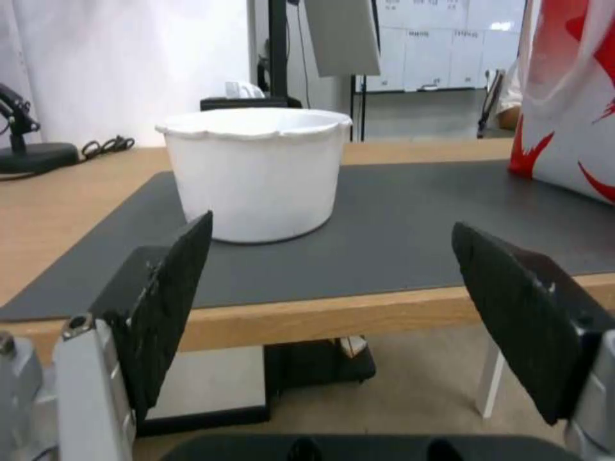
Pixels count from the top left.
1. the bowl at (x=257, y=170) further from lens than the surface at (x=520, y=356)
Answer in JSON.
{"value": true}
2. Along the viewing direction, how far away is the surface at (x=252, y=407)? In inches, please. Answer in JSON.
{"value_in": 43.6}
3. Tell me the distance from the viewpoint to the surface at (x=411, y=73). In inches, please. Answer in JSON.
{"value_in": 113.3}
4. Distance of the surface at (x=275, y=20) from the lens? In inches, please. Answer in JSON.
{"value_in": 36.0}
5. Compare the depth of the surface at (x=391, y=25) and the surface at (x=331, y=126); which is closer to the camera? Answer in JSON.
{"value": "surface at (x=331, y=126)"}
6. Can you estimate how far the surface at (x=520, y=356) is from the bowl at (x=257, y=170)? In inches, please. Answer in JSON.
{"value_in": 10.0}
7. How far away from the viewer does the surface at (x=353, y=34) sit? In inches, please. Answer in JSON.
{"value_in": 70.4}
